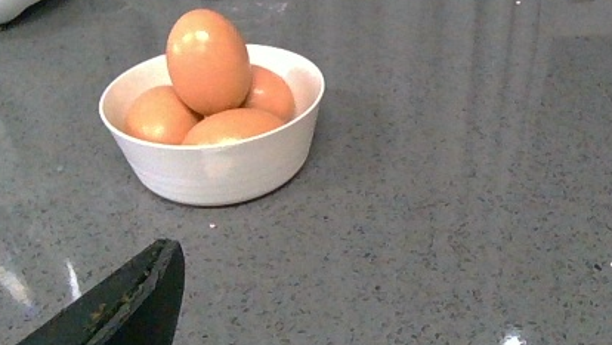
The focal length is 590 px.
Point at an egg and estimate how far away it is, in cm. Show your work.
Location: (206, 52)
Edges: (194, 11), (221, 110)
Apparent span = √((221 - 194)² + (110 - 11)²) = 103 px
True span ≈ 5.3 cm
Distance from the camera = focal length · true span / apparent span = 590 · 5.3 / 103 = 30.4 cm
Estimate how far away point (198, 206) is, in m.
0.314
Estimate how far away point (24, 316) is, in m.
0.250
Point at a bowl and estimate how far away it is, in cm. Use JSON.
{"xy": [198, 175], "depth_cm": 28.8}
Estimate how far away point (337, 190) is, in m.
0.326
